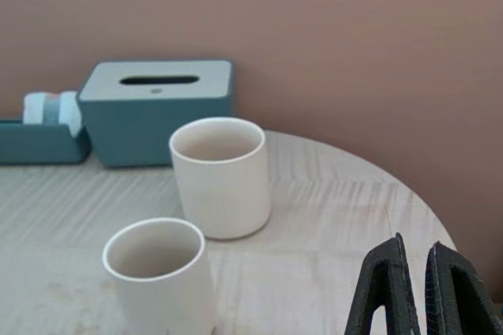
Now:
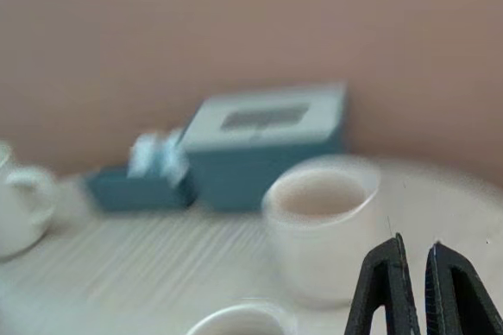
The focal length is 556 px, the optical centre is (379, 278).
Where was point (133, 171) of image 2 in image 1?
[28, 120]
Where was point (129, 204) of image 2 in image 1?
[17, 159]
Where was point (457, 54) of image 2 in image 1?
[334, 36]
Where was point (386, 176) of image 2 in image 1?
[272, 140]
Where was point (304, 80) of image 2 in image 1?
[197, 49]
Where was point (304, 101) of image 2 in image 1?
[195, 71]
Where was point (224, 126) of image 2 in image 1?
[122, 83]
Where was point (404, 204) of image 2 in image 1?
[288, 162]
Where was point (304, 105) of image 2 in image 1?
[194, 75]
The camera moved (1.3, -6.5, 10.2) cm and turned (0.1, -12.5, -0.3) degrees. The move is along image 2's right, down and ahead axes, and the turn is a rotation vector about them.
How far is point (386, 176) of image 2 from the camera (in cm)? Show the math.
Match in image 1: (272, 140)
Lens distortion: small
Corrected for the turn = (272, 140) rotated by (-0.1, 12.5, 0.3) degrees = (395, 143)
Shift in y = 143 − 176 = -33 px
Pixels from centre = 143 − 278 = -135 px
Depth = (focal length × move down − pixels from centre × move ahead) / shift = (556 × (-6.5) − (-135) × 10.2) / (-33) = (-3614 − (-1377)) / (-33) = -2237 / (-33) = 67.8 cm
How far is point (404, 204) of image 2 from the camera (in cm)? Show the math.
Match in image 1: (288, 162)
Lens distortion: small
Corrected for the turn = (288, 162) rotated by (-0.1, 12.5, 0.3) degrees = (411, 164)
Shift in y = 164 − 204 = -40 px
Pixels from centre = 164 − 278 = -114 px
Depth = (focal length × move down − pixels from centre × move ahead) / shift = (556 × (-6.5) − (-114) × 10.2) / (-40) = (-3614 − (-1162.8)) / (-40) = -2451.2 / (-40) = 61.3 cm
